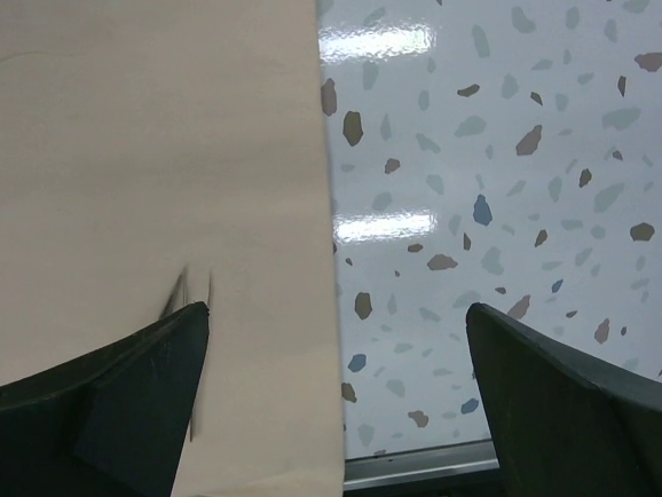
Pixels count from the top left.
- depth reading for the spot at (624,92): 28.4 cm
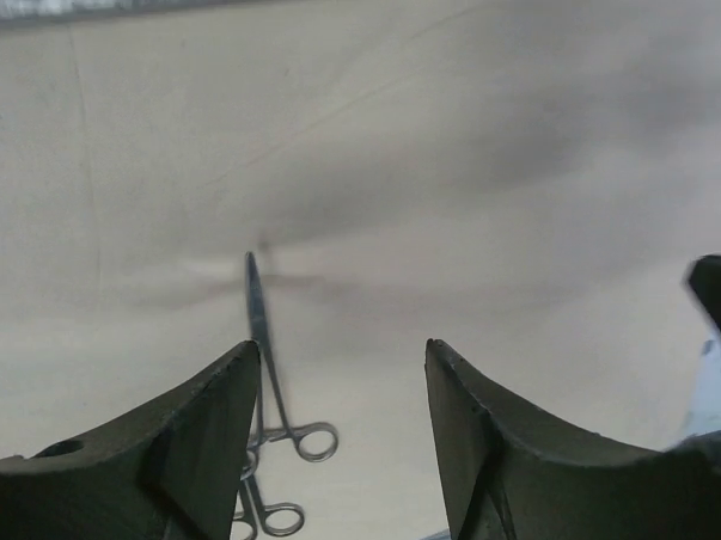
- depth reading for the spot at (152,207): 18.3 cm
